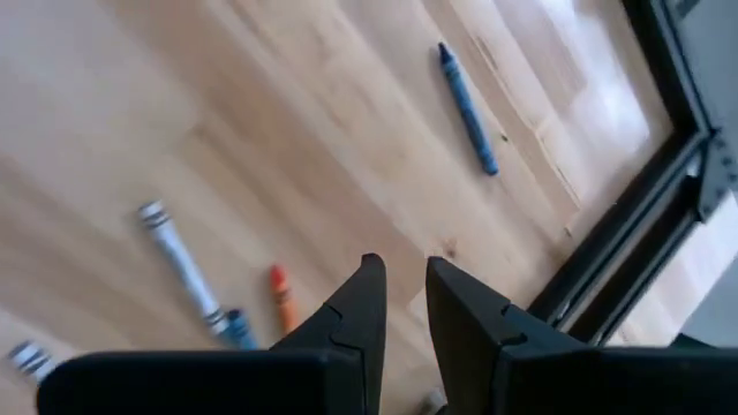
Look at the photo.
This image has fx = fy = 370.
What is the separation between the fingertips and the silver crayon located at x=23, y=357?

20.0 cm

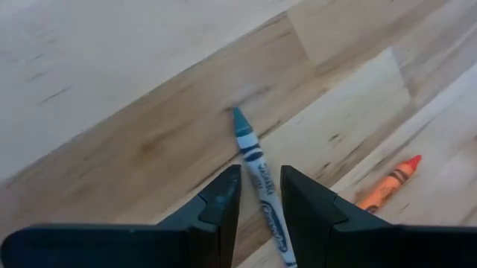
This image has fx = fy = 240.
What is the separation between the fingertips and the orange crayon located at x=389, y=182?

7.7 cm

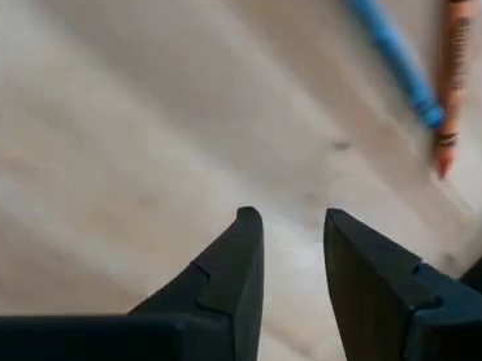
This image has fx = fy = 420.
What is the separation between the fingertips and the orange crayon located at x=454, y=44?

10.9 cm

